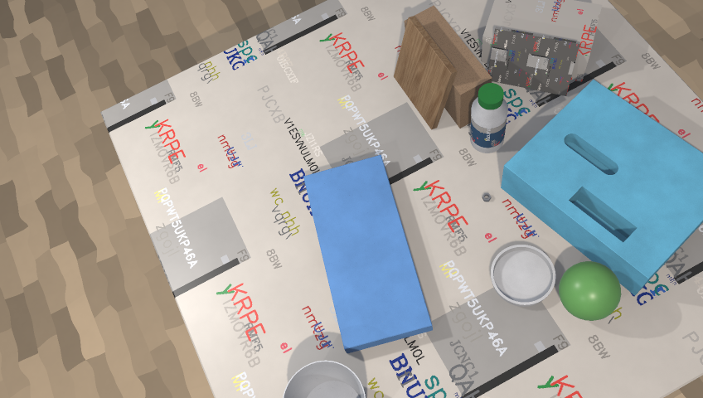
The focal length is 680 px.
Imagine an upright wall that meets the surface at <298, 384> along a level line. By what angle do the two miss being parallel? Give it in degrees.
7 deg
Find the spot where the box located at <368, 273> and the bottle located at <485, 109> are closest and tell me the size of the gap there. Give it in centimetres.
12.0 centimeters
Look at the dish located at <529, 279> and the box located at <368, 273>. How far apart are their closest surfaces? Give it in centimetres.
8.3 centimeters
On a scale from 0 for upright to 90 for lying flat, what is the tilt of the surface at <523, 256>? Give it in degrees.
90 deg
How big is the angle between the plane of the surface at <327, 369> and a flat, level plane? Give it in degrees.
82 deg
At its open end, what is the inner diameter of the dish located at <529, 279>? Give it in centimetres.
6.9 centimeters
